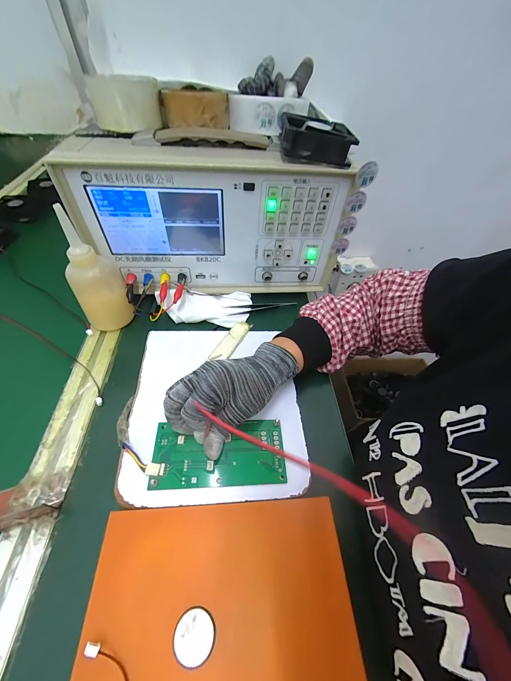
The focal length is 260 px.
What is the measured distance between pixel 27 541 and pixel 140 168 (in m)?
0.381

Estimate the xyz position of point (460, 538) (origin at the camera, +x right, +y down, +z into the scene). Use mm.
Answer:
(133, 128, 167)

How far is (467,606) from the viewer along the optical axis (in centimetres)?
15.2

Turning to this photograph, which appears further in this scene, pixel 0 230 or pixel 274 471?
pixel 0 230

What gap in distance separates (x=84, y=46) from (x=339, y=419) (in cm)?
56.6

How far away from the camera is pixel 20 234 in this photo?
19.85 inches

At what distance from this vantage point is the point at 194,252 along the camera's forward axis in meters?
0.372

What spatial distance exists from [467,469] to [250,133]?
410 mm

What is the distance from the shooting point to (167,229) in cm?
34.5

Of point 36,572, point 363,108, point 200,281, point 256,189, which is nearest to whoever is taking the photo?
point 36,572

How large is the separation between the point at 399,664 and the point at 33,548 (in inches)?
11.80

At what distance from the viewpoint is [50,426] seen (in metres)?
0.290

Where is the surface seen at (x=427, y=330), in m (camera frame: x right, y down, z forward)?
(0.180, -0.010, 0.270)

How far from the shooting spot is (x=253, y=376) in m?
0.260

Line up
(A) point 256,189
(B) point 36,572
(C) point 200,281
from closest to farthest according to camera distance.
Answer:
(B) point 36,572
(A) point 256,189
(C) point 200,281

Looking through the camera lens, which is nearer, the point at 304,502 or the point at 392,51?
the point at 304,502

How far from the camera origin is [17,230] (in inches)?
19.96

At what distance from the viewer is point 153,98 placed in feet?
1.044

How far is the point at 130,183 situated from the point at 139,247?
83 millimetres

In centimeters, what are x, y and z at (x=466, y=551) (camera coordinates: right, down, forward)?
(13.3, 13.3, 16.3)

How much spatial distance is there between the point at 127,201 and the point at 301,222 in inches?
8.68

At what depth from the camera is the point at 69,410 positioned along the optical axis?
0.997 feet
